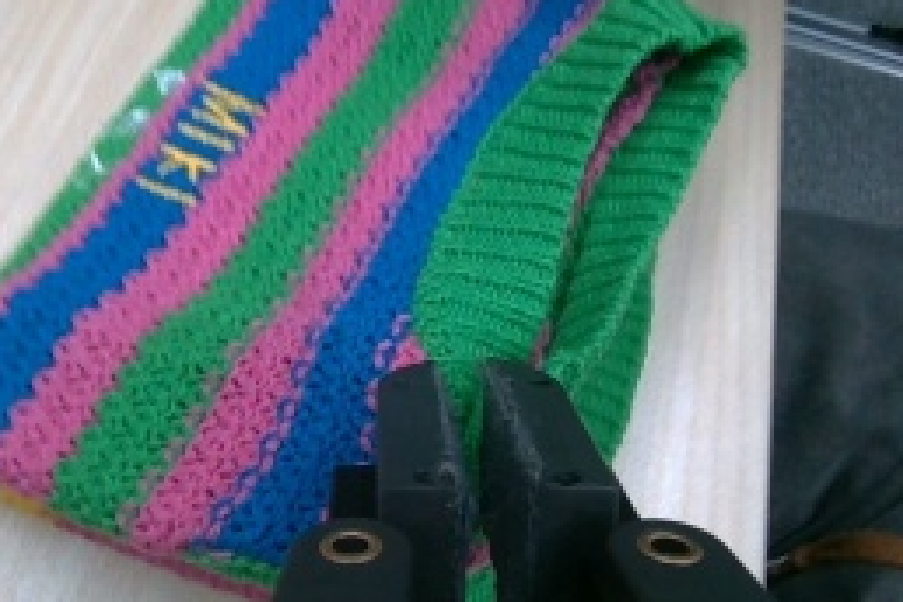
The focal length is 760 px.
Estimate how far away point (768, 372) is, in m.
0.185
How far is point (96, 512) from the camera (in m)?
0.116
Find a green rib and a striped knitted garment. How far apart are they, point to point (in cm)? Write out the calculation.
Green rib: at (152, 411), depth ≈ 11.9 cm
Striped knitted garment: at (372, 194), depth ≈ 16.2 cm
Difference in the image plane ≈ 5.5 cm
Depth difference = 16.2 - 11.9 = 4.3 cm
Distance = √(difference in the image plane² + depth difference²) = √(5.5² + 4.3²) = 7.0 cm
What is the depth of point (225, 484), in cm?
11.1
